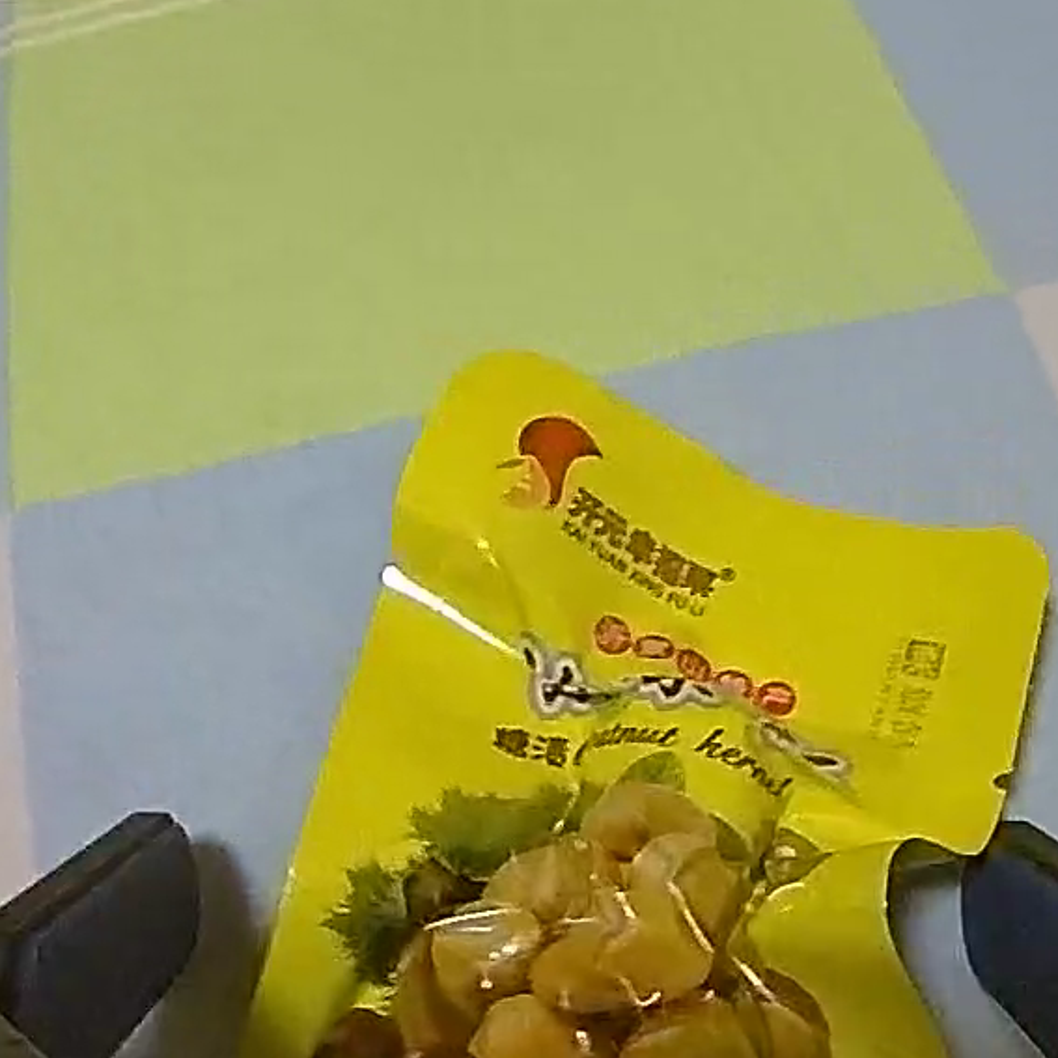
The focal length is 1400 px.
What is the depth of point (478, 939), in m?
0.125
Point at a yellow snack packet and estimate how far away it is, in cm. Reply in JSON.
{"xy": [586, 961], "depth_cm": 12.2}
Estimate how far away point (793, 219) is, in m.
0.208
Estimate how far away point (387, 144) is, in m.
0.216
